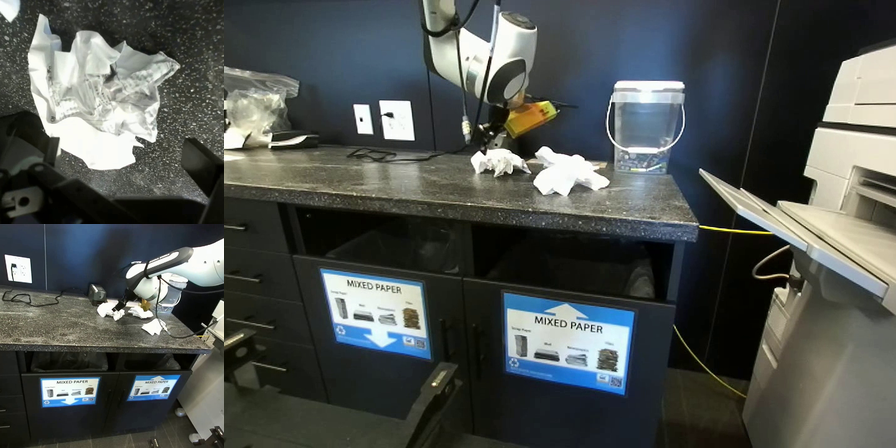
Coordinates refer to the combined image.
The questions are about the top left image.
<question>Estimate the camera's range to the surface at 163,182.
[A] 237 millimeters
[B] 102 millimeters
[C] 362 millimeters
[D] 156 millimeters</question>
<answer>C</answer>
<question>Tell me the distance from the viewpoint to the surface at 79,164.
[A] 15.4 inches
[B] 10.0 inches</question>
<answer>A</answer>
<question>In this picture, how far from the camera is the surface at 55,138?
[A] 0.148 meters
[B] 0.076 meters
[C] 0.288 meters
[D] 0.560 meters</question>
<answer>A</answer>
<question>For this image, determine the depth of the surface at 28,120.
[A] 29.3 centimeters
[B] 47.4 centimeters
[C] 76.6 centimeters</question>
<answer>A</answer>
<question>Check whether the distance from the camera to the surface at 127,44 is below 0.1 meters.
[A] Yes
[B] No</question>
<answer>B</answer>
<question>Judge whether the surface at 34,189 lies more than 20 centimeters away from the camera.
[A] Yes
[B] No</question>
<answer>B</answer>
